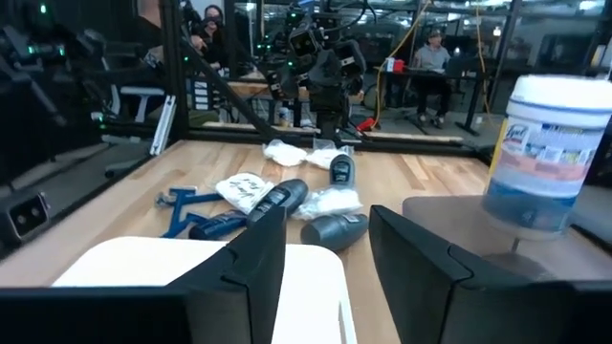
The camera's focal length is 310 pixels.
the spot at (x=143, y=71) camera range:
786 mm
the spot at (x=546, y=308) or the spot at (x=510, y=19) farther away:
the spot at (x=510, y=19)
range to the spot at (x=83, y=74):
724 mm
farther from lens, the spot at (x=568, y=41) or the spot at (x=576, y=239):
the spot at (x=568, y=41)
the spot at (x=256, y=277) camera range:
65 mm
dist the spot at (x=546, y=308) to the spot at (x=143, y=71):
906 mm
line length the spot at (x=576, y=239) to the spot at (x=568, y=41):
4571 mm
